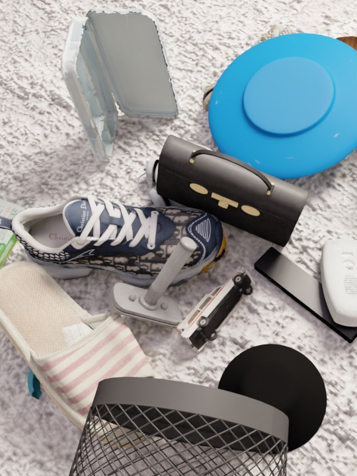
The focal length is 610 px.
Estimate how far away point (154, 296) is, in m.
0.672
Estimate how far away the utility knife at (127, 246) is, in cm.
79.8
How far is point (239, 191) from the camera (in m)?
0.646
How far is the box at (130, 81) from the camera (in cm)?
78.7
